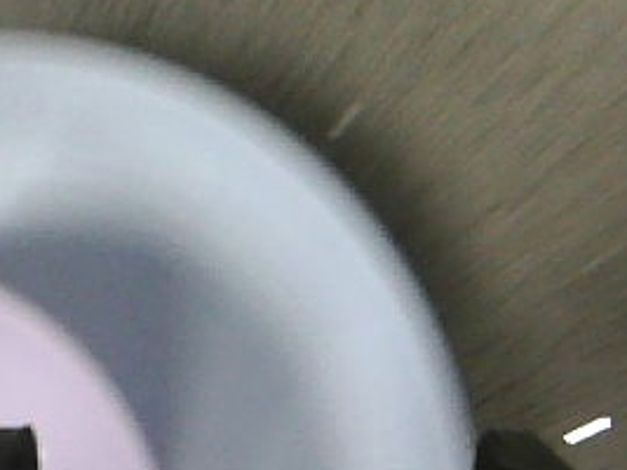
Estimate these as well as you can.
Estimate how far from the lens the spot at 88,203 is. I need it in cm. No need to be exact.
27
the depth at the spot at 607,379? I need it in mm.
280
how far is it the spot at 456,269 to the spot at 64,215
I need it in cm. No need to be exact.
10
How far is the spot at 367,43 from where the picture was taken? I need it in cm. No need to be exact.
30
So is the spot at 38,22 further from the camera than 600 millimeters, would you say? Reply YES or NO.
NO.
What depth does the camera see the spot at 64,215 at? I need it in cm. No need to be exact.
27
